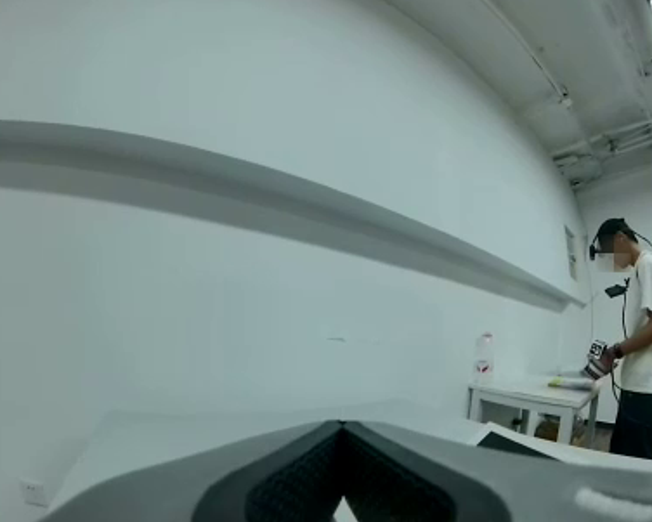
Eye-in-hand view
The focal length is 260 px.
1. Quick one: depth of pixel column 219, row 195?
Roughly 82.1cm.
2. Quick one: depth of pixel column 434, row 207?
Roughly 106.2cm.
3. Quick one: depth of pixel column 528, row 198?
Roughly 161.8cm.
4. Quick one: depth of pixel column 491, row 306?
Roughly 138.5cm.
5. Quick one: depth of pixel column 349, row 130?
Roughly 92.9cm.
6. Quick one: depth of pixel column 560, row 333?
Roughly 193.6cm.
